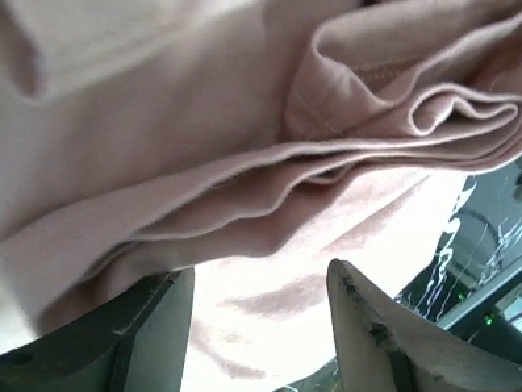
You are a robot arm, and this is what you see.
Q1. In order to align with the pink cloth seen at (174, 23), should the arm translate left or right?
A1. left

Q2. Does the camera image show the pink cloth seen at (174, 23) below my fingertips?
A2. no

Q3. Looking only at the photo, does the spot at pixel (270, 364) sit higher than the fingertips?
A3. no

